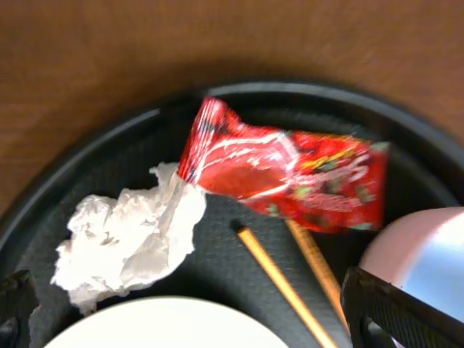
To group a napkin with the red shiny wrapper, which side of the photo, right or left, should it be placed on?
right
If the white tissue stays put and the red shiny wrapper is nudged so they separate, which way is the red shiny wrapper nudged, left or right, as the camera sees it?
right
